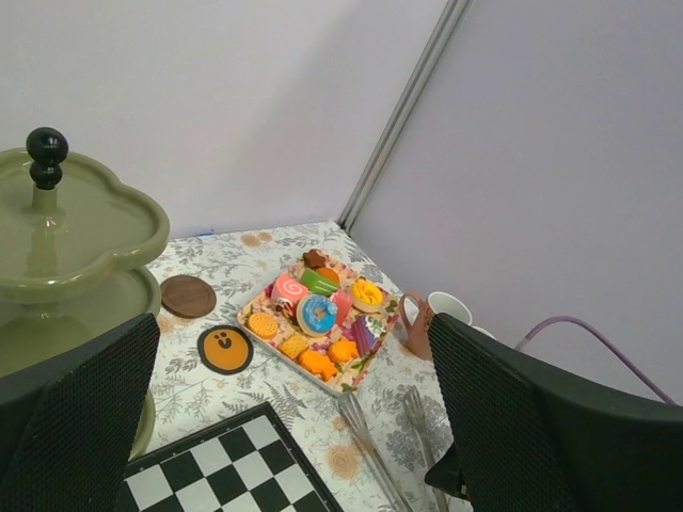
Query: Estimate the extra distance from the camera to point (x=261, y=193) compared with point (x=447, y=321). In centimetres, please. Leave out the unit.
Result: 73.2
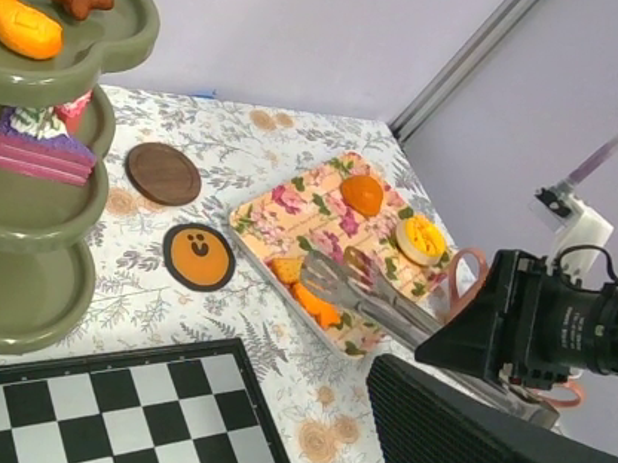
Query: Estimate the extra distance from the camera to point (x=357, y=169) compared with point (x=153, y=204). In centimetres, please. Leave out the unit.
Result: 23.6
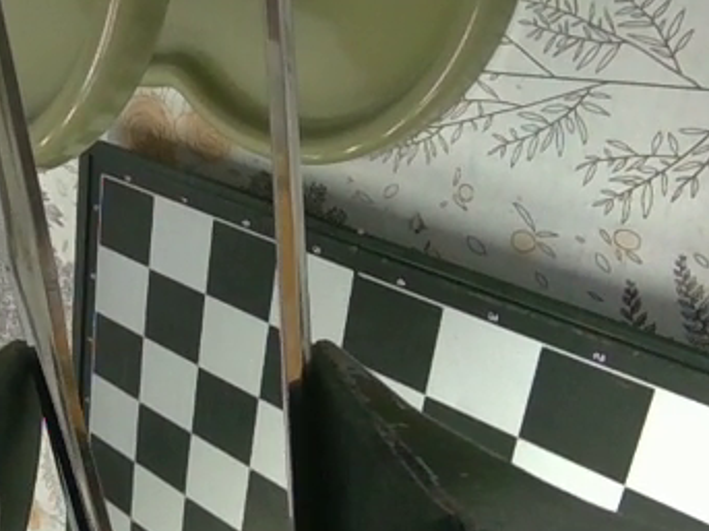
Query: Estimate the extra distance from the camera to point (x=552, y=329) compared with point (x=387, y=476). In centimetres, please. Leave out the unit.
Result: 21.3
